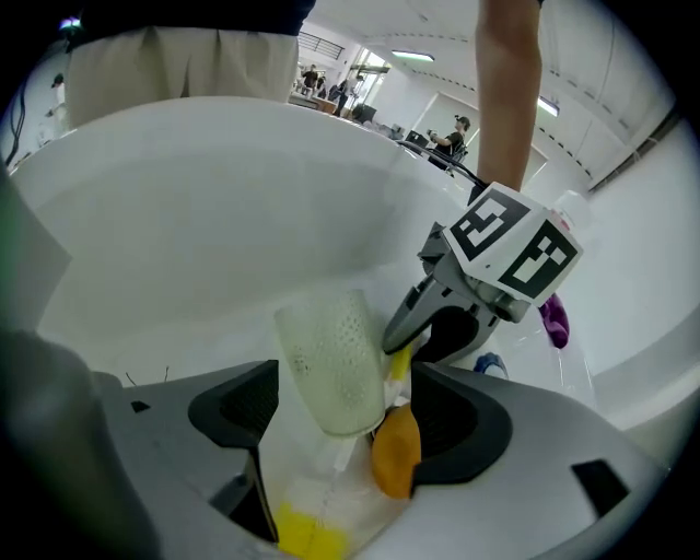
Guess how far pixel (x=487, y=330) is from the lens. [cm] 14.0 centimeters.
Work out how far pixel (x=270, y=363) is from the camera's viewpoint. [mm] 75 millimeters.
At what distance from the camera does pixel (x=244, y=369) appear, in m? 0.063 meters.
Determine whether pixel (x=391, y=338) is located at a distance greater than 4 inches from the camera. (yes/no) Yes.
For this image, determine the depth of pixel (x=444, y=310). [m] 0.144 meters.
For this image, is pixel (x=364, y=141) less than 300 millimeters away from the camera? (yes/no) Yes.
